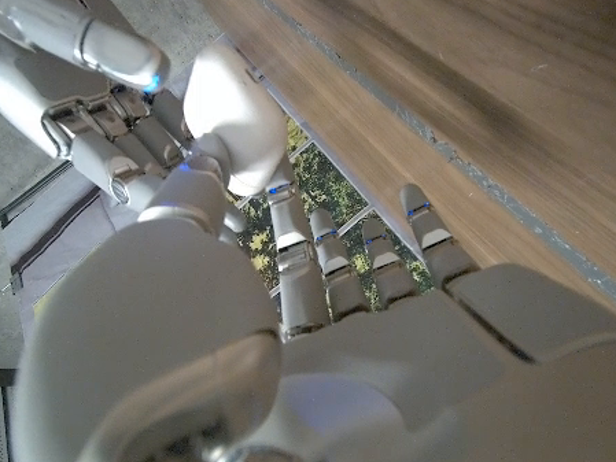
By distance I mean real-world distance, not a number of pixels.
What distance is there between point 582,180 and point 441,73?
104 millimetres

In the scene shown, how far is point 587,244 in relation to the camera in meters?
0.182

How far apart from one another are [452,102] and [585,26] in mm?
97

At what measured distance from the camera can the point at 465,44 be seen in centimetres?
17.5

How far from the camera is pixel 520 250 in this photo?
0.819 ft

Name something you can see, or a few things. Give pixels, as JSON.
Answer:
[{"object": "case", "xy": [229, 110]}]

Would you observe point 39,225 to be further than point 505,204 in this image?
Yes

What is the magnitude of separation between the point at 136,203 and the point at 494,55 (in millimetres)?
212

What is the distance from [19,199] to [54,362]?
4.128 ft

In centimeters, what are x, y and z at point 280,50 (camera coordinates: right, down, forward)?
(-4.4, -27.2, 51.3)

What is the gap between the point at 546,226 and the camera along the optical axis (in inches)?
8.07

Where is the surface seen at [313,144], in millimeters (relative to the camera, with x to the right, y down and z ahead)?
(13, -166, 648)

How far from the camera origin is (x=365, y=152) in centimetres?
45.3

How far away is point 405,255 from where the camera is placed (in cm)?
50.4

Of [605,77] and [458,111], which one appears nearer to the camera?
[605,77]

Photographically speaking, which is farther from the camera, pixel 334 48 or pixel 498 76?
pixel 334 48

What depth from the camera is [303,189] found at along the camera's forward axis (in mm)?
620

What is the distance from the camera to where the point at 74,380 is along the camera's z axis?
41mm
